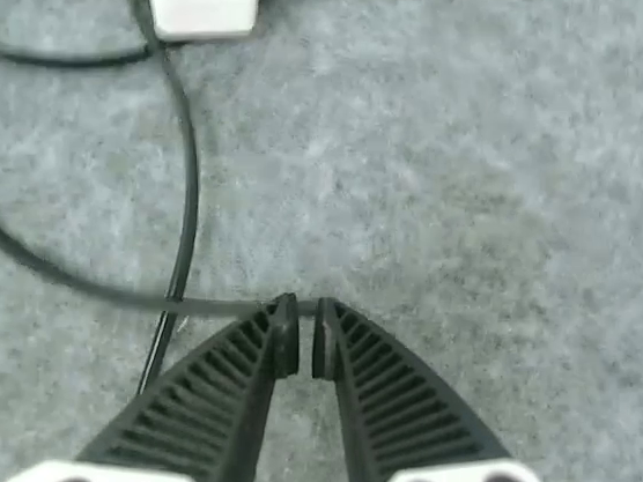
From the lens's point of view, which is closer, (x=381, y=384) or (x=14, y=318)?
(x=381, y=384)

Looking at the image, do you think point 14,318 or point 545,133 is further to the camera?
point 545,133

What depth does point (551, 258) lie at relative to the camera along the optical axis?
6.99 inches

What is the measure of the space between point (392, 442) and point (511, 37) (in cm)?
16.6

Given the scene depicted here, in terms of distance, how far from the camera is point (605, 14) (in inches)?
8.13

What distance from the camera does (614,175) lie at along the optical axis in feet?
0.623

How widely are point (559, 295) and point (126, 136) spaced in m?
0.149

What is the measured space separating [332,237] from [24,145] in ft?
0.305

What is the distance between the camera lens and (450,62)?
18.7cm

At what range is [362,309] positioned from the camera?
0.161 metres

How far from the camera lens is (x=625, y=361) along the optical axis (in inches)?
6.87

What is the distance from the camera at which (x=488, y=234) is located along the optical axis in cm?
17.5

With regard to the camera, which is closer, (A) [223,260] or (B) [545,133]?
(A) [223,260]

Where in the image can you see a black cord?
(135,295)

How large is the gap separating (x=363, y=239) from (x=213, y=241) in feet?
0.153

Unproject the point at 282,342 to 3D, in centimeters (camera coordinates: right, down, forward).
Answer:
(-0.9, 2.3, 11.8)

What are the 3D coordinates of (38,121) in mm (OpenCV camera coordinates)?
(-82, -35, 155)

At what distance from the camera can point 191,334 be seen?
151 millimetres
